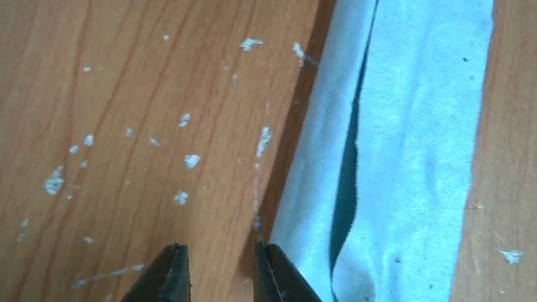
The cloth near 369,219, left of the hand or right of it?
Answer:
right
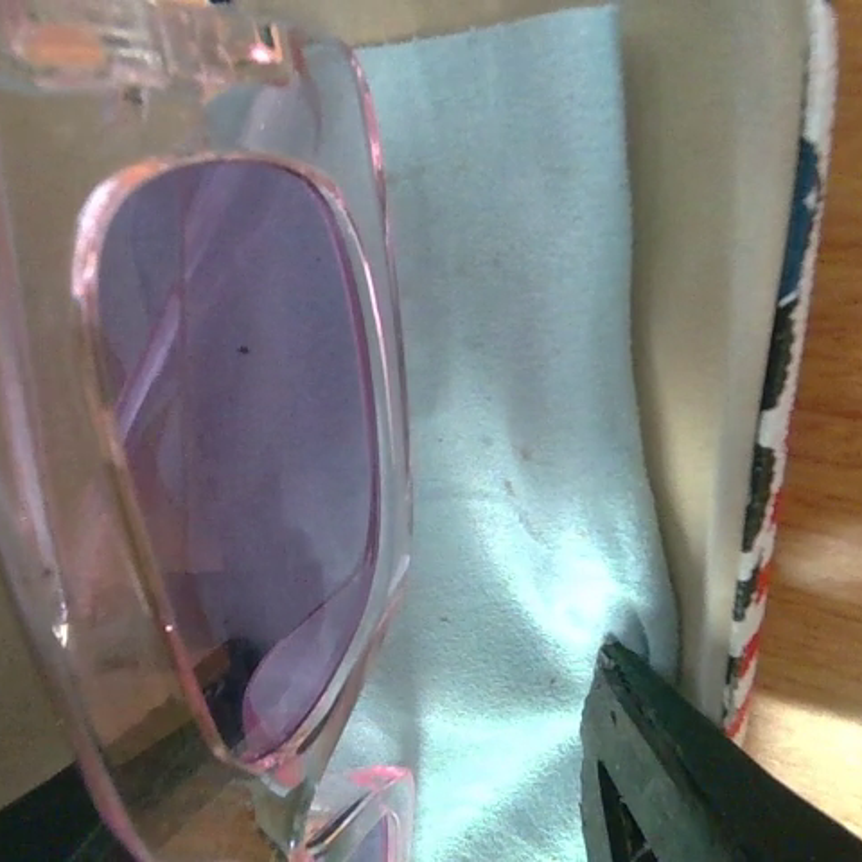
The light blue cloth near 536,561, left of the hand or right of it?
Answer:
right
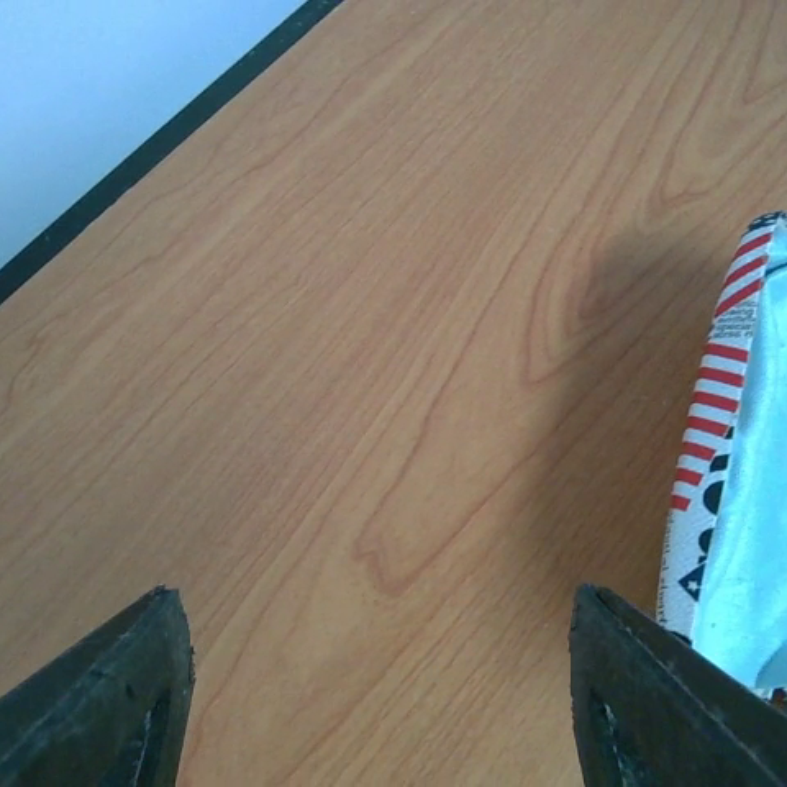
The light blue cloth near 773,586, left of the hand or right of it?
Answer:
right
